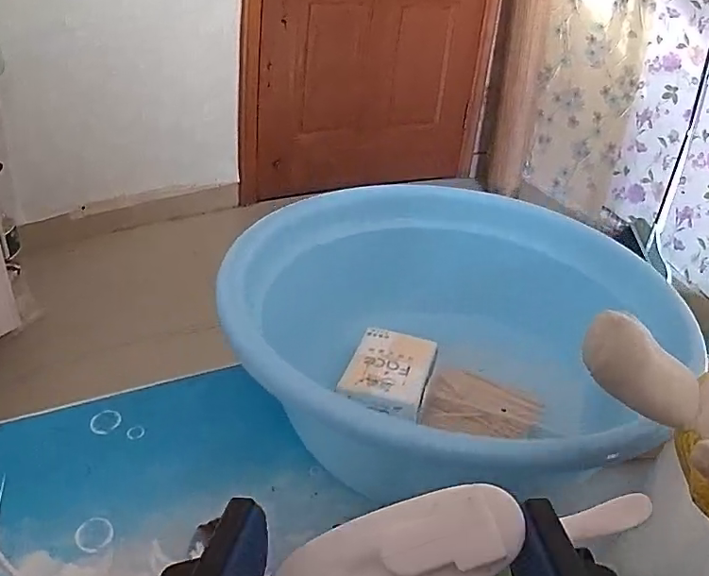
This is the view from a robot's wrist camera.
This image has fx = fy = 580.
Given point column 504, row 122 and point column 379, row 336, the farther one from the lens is point column 504, row 122.
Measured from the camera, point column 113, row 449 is 0.30 metres away.
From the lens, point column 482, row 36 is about 1.88 metres away.
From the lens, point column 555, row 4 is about 1.71 metres away.
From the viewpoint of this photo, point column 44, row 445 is 0.30 metres away.
